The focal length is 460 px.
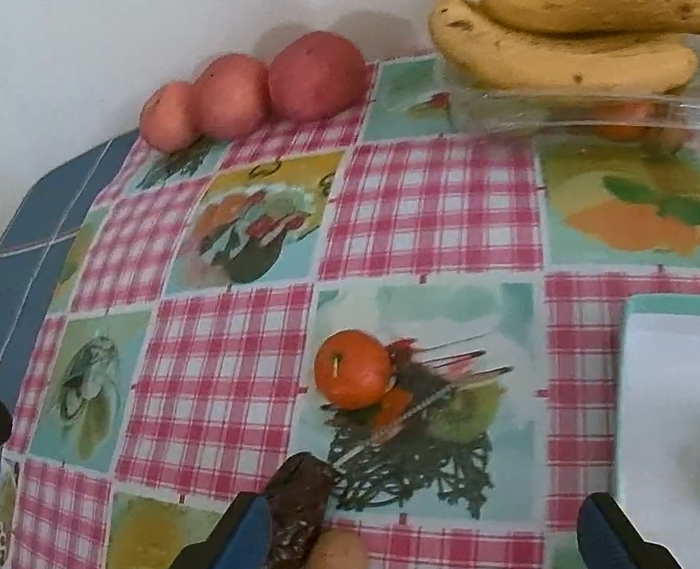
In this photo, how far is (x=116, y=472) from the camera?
0.243m

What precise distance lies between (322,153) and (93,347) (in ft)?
0.731

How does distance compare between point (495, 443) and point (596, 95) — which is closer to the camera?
point (495, 443)

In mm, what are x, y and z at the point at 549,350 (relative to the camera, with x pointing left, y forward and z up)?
(-92, 196, -29)

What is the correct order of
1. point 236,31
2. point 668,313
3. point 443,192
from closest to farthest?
point 668,313 < point 443,192 < point 236,31

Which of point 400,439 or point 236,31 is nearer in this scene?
point 400,439

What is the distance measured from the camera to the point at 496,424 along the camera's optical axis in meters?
0.187

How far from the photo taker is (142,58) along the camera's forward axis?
0.436 metres

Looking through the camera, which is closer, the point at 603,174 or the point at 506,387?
the point at 506,387

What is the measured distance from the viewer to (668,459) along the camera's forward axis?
0.146 metres

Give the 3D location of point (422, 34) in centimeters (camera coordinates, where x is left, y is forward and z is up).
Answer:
(-5.5, 37.2, 23.2)

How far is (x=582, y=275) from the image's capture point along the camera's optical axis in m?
0.206

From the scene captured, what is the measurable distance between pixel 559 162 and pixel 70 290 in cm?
40.3

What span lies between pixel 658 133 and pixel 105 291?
0.411m

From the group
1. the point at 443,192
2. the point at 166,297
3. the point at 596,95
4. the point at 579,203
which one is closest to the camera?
the point at 596,95

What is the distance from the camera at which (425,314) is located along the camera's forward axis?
0.745ft

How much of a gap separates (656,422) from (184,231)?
0.325 metres

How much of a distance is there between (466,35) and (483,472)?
23.0 centimetres

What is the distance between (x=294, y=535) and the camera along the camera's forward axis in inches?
6.41

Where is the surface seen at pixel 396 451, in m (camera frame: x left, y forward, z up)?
(-0.020, 0.195, -0.075)

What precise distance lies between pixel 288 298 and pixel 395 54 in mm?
270

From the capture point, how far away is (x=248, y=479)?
21.2 cm

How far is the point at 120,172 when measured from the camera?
45.4 cm
